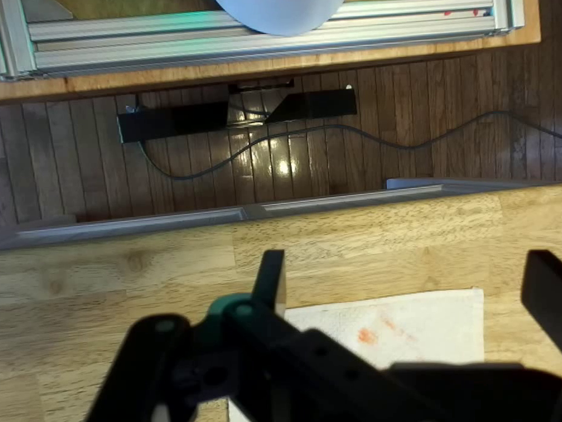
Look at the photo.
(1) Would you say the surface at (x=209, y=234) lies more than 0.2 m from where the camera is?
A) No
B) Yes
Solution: B)
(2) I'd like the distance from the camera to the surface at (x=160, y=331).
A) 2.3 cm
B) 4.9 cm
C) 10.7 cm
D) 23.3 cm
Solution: C)
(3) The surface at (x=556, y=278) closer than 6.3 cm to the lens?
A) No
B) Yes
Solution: A)
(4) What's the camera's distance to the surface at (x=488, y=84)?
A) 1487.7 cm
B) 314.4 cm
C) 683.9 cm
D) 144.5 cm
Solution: D)
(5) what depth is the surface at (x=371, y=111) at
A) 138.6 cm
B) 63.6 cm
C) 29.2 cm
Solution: A)
